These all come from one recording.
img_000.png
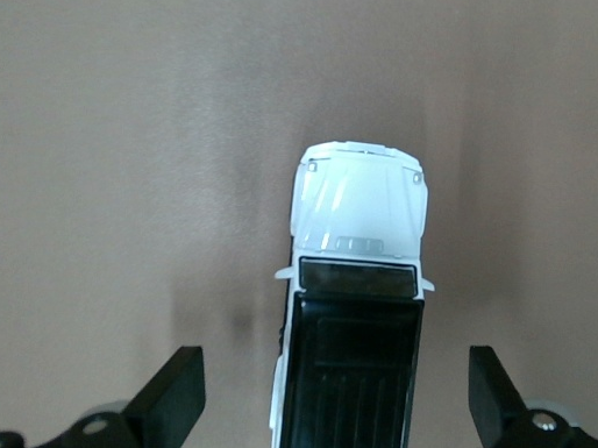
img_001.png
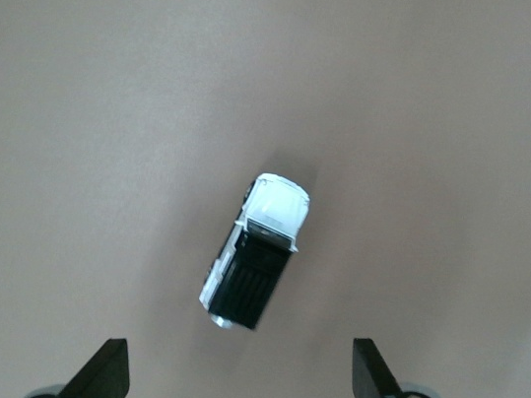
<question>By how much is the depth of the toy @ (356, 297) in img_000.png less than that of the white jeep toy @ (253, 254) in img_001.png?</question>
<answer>15.6 cm</answer>
